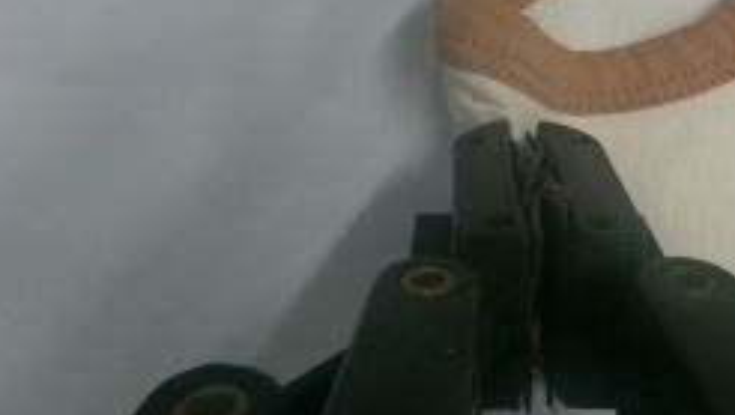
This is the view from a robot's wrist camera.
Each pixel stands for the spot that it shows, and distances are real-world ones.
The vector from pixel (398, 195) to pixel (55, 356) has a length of 5.7cm.
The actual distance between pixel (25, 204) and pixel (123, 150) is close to 1.7cm.
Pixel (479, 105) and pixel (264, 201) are 3.9cm apart.
